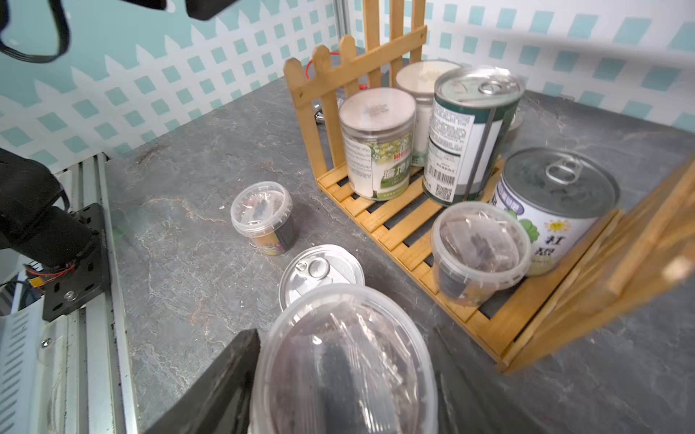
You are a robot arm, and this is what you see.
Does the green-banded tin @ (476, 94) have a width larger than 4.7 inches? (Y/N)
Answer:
N
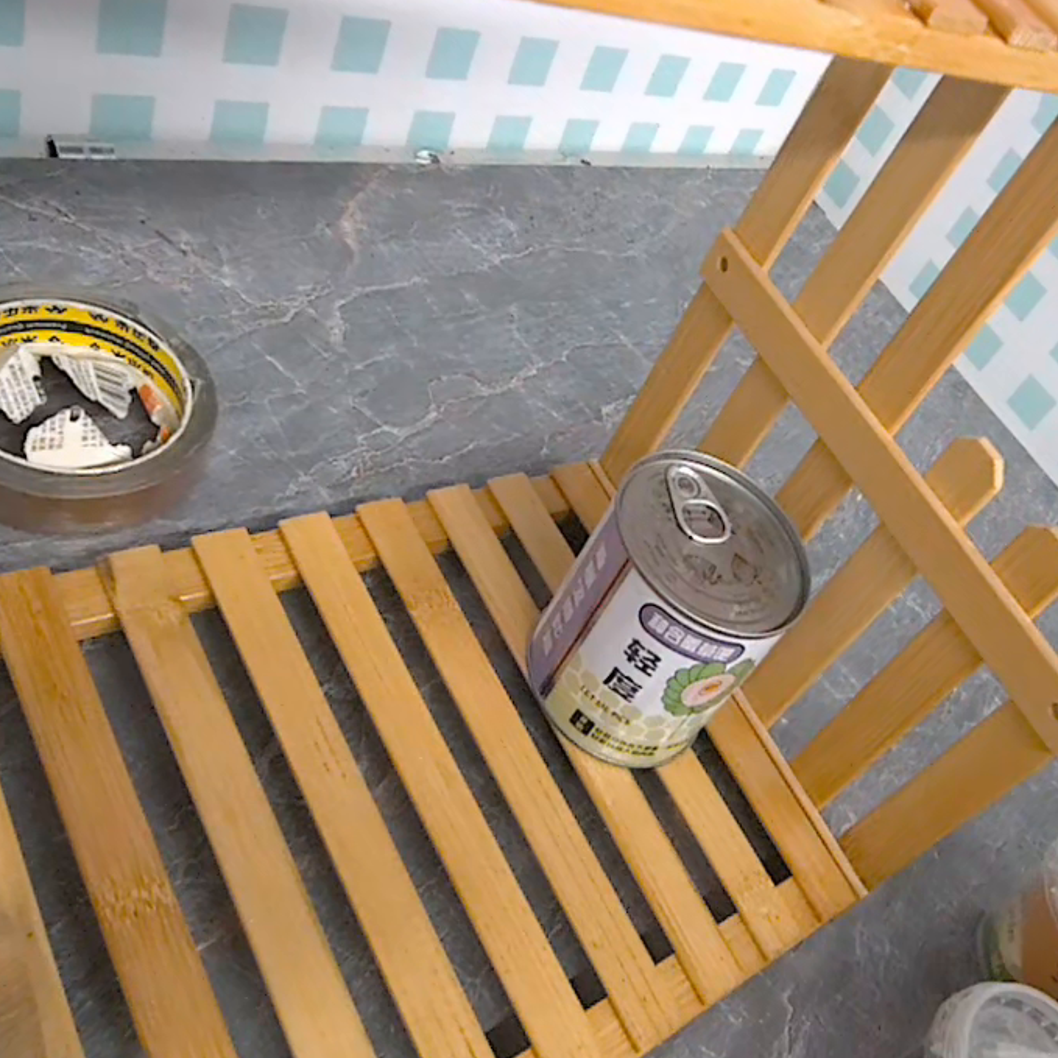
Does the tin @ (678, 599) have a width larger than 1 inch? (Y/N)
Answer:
Y
